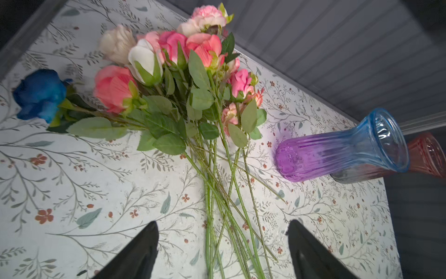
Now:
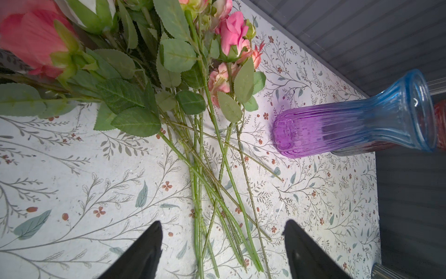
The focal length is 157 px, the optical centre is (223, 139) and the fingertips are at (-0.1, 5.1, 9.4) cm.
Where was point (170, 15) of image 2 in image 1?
[198, 75]
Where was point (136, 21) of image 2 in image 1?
[174, 78]
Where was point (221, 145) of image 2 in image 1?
[230, 166]
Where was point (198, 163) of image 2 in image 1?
[212, 178]
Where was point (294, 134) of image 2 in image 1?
[294, 159]
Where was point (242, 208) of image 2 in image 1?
[249, 225]
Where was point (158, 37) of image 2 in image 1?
[189, 87]
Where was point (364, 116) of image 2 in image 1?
[346, 143]
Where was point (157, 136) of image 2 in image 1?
[180, 157]
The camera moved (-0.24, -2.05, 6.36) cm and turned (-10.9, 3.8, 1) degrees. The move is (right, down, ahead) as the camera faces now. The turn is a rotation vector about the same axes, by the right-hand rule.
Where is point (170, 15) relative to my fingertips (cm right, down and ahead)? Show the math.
Same point in image 1: (198, 75)
Lens distortion: small
With the camera's turn undone = (198, 75) rotated by (10.9, -3.8, -1) degrees = (182, 36)
Parallax in y = 36 − 15 = 21 px
Pixels from centre = 36 − 139 = -103 px
Depth = (focal length × move down − pixels from centre × move ahead) ÷ parallax = (157 × (-2.05) − (-103) × 6.36) ÷ 21 = (-321.85 − (-655.08)) ÷ 21 = 333.23 ÷ 21 = 15.9 cm
Right of the camera ≈ -5.4 cm
Down from the camera ≈ -11.8 cm
From the fingertips = (right, down, depth) − fingertips = (-5.4, -11.8, 15.9) − (-0.1, 5.1, 9.4) = (-5.3, -16.9, 6.5) cm
Between the fingers? no
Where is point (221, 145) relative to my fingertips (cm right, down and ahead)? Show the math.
Same point in image 1: (230, 166)
Lens distortion: small, but non-square pixels can throw off triangulation
Depth ≈ 23.0 cm
Right of the camera = (x − centre x) × depth ÷ focal length = (221 − 223) × 23.0 ÷ 157 = -0.3 cm
Down from the camera = (y − centre y) × depth ÷ focal length = (145 − 139) × 23.0 ÷ 157 = 0.9 cm
From the fingertips = (right, down, depth) − fingertips = (-0.3, 0.9, 23.0) − (-0.1, 5.1, 9.4) = (-0.2, -4.2, 13.6) cm
Between the fingers? no
